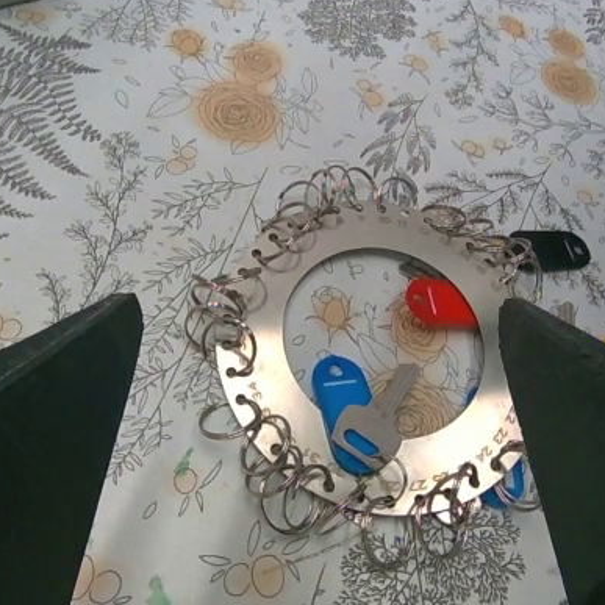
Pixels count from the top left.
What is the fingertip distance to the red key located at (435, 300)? roughly 12.6 cm
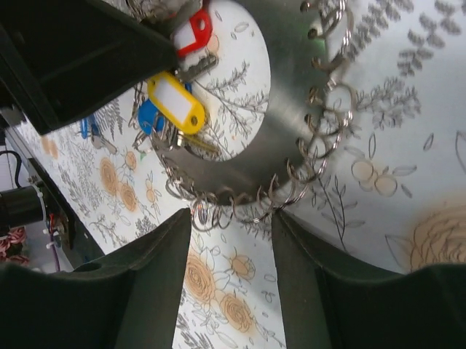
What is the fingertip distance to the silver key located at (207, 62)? roughly 8.7 cm
